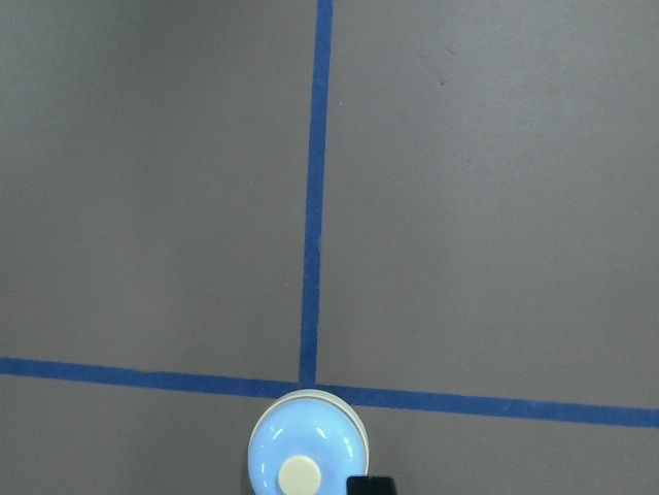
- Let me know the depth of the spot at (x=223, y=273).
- ~283 mm
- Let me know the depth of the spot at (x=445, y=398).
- ~263 mm
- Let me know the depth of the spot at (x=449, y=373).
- ~265 mm
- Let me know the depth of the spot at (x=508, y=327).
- ~265 mm
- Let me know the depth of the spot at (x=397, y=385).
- ~266 mm
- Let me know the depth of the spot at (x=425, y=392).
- ~265 mm
